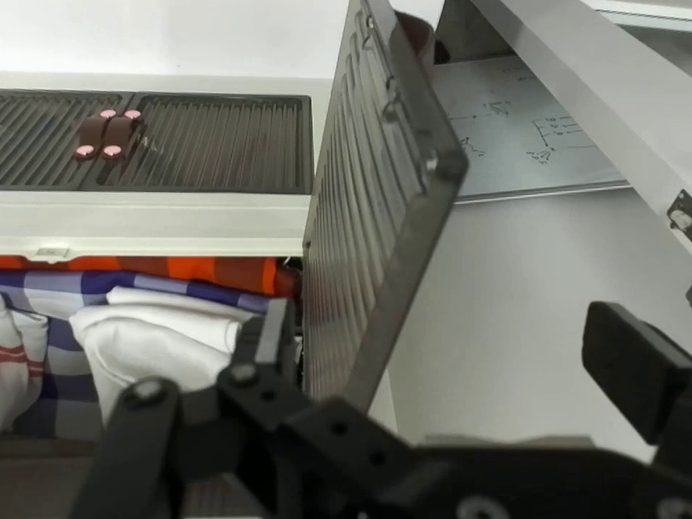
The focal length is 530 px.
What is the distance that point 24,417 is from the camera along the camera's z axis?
50.4 cm

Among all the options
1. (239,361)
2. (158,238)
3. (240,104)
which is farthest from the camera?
(240,104)

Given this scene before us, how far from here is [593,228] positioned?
0.924m

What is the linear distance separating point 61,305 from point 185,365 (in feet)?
0.396

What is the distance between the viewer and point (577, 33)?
836 mm

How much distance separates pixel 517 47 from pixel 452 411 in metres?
0.593

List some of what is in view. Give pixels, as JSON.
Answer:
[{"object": "door", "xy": [373, 208]}]

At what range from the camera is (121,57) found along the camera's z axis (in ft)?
2.031

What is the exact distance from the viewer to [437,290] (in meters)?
0.813

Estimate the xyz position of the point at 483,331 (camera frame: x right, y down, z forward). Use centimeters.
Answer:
(19.4, 10.2, 75.4)

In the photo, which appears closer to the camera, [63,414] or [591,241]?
[63,414]

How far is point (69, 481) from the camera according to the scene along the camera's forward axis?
0.508 m

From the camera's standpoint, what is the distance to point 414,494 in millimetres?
76

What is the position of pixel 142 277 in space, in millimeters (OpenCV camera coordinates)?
(-161, 14, 414)

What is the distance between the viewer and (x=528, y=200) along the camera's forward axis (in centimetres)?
98.6

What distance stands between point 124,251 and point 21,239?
73 millimetres

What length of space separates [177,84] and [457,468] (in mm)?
614

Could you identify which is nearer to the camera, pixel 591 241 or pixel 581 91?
pixel 581 91
